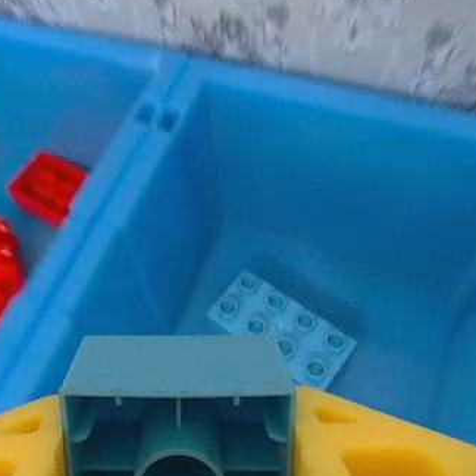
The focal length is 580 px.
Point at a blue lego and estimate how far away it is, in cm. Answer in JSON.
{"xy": [251, 306], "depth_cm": 27.8}
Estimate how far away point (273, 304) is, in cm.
27.6
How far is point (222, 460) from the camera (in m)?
0.082
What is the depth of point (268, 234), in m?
0.310
